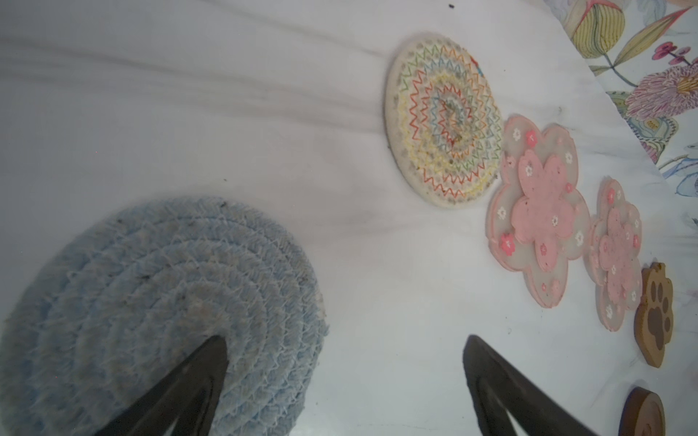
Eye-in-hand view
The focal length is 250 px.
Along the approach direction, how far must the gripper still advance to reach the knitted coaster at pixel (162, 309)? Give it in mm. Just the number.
9

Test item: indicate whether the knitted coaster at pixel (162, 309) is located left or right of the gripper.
left

